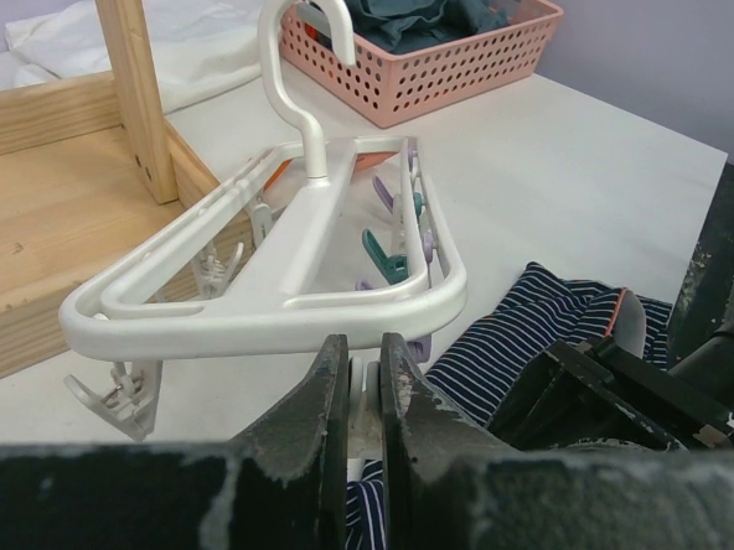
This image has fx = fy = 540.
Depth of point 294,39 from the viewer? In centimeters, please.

59.7 cm.

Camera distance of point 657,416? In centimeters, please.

19.4 cm.

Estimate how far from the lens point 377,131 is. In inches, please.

22.0 in.

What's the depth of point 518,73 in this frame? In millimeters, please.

666 mm.

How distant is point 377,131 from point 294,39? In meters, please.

0.151 m.

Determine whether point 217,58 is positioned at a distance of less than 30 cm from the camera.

No.

